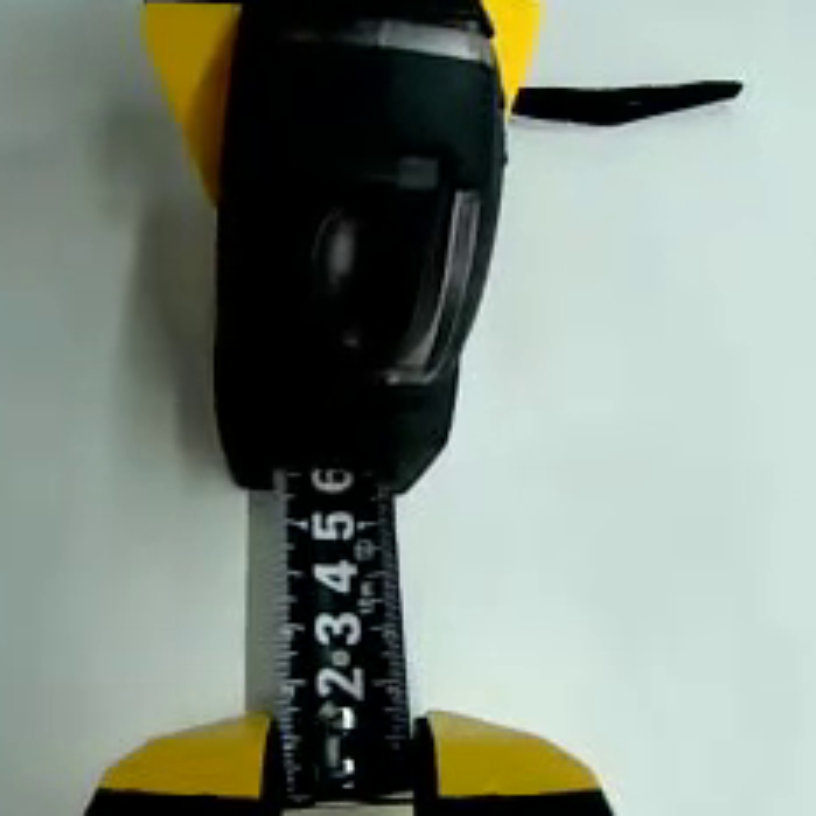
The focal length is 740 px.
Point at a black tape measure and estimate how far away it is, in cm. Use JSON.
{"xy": [337, 642], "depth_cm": 12.0}
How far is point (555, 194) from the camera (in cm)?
21.2
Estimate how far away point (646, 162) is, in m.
0.23
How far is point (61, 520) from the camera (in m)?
0.14
